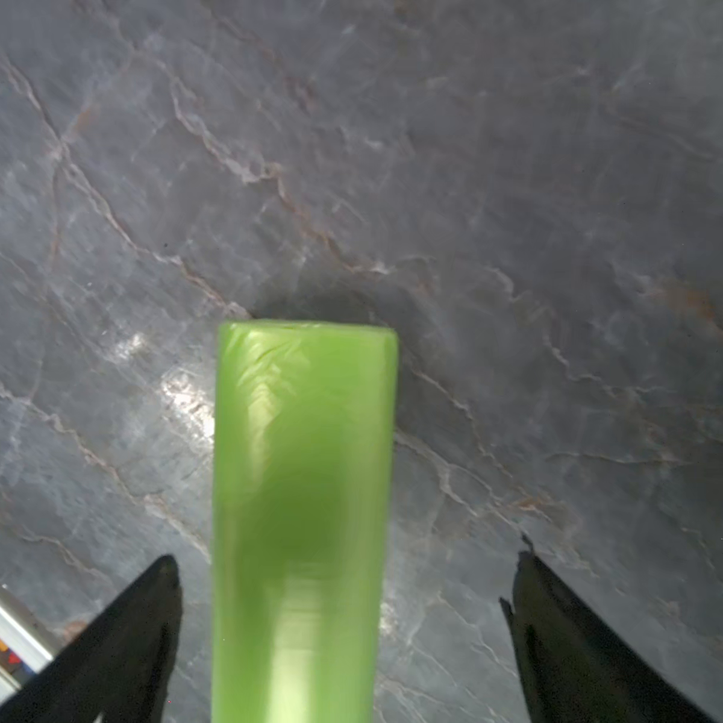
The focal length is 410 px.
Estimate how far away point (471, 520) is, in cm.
14.4
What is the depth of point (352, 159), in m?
0.132
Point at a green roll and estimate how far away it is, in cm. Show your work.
Location: (305, 385)
Edge pixels: (214, 520), (386, 528)
Span in pixels = sqrt((386 - 214)^2 + (528 - 520)^2) = 172 px
Real span: about 4.7 cm
Distance = focal length * real span / span in pixels = 410 * 4.7 / 172 = 11.2 cm
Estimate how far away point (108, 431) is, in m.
0.139
